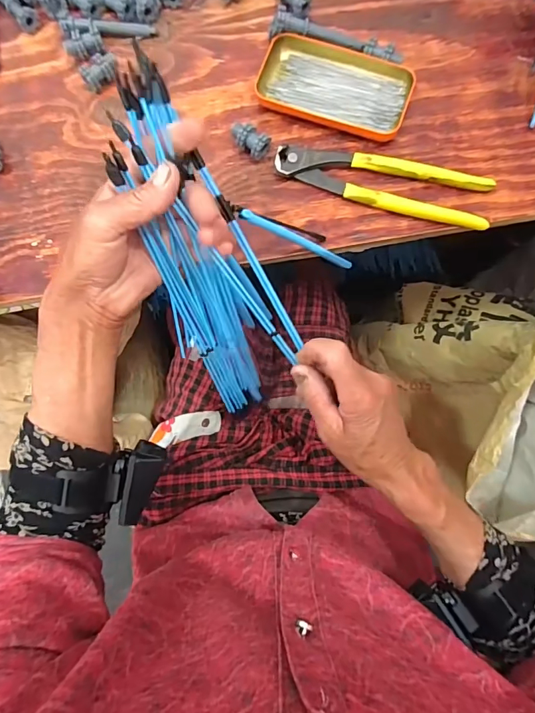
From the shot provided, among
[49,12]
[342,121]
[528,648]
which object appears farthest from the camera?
[49,12]

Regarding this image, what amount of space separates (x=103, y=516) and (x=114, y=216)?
0.245 meters

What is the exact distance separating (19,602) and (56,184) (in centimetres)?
36.7

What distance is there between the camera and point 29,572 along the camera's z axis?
282 millimetres

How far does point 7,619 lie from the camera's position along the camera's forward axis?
9.78 inches

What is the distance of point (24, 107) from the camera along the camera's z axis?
44.3 centimetres

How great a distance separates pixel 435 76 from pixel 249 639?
20.44 inches

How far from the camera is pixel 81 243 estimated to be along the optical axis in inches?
10.92

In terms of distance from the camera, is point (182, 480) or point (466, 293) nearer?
point (182, 480)

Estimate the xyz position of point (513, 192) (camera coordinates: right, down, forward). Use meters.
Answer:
(0.237, -0.159, 0.414)

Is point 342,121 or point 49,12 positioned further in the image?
point 49,12

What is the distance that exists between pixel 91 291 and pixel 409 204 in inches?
11.45

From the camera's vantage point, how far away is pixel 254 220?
34.4 centimetres

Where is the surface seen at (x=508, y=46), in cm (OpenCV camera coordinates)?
(24.9, -32.0, 44.3)

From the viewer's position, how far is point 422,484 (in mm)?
357

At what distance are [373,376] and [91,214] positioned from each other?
0.237 metres

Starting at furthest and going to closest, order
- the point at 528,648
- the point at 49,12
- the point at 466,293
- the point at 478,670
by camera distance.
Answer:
the point at 466,293 > the point at 49,12 > the point at 528,648 > the point at 478,670

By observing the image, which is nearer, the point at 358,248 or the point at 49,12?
the point at 358,248

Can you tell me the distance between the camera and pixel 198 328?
0.394m

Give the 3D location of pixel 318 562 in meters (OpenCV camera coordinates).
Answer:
(0.040, 0.164, 0.342)

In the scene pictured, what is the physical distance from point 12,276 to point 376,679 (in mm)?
436

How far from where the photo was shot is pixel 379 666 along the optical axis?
9.51 inches

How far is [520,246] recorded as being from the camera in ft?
3.504
